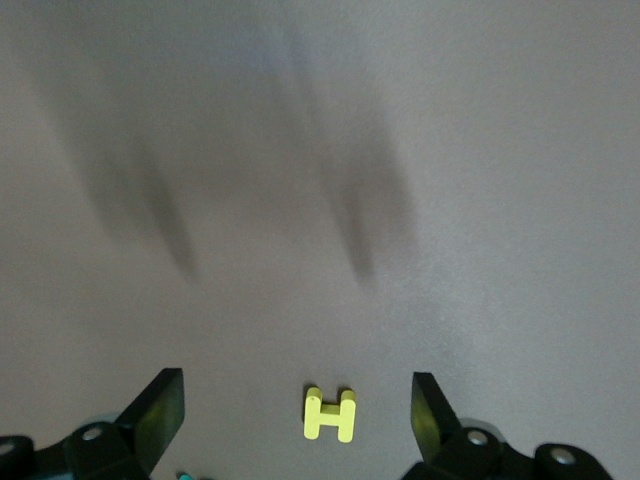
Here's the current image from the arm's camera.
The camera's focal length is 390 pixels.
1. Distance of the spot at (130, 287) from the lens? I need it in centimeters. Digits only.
21.6
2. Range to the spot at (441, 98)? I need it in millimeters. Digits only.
176
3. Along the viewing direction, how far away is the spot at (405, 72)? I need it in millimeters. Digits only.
174
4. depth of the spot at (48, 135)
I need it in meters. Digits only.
0.192
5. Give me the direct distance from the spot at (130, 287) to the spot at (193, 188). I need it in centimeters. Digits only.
7.0
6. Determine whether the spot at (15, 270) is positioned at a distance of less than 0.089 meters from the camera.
no
